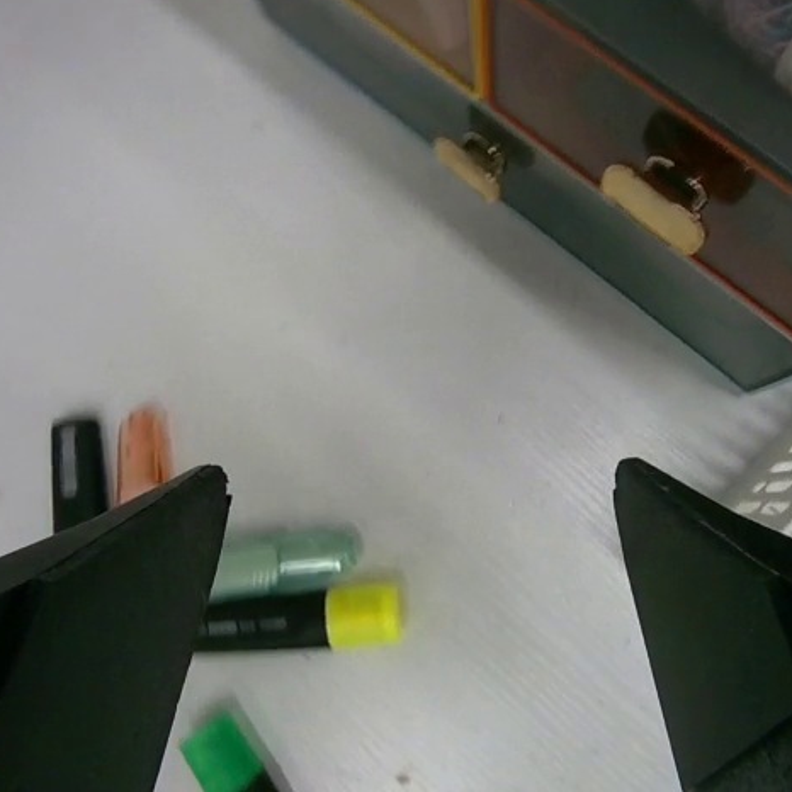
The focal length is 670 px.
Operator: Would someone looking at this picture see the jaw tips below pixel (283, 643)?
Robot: No.
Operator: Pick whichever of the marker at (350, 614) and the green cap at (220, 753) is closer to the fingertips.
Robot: The marker.
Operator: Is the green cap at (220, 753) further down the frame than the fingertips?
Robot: Yes.
